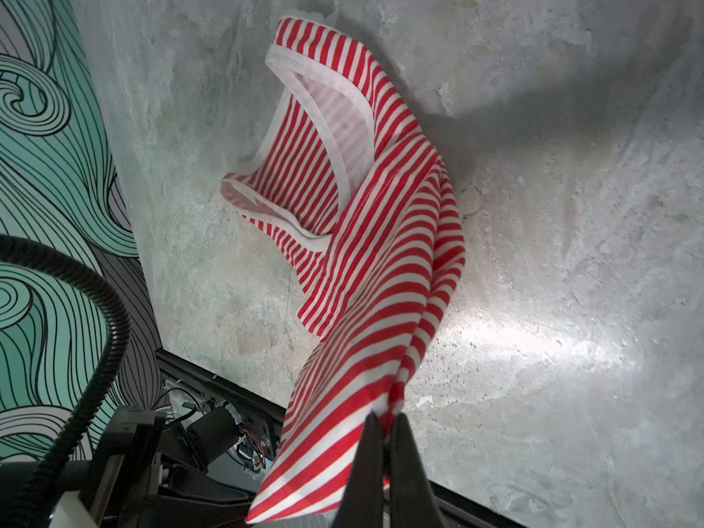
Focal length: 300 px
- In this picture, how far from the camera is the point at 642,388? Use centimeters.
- approx. 16.3 centimeters
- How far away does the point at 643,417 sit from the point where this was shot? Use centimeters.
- approx. 16.6 centimeters
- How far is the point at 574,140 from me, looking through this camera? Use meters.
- approx. 0.158 meters
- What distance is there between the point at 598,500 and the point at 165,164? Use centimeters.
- approx. 61.4 centimeters
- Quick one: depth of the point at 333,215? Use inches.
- approx. 10.5 inches
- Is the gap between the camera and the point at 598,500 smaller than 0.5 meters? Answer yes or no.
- yes
